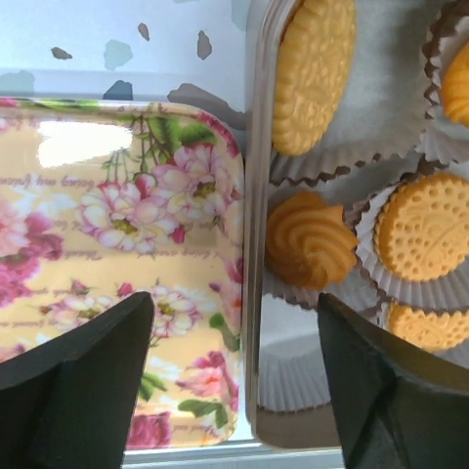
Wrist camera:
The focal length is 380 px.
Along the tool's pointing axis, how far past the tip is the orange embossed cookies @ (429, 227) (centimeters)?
2.6
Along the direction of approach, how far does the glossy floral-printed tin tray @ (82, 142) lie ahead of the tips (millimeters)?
41
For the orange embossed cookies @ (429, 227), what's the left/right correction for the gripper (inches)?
right: 3.2
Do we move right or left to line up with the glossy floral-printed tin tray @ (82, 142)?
left
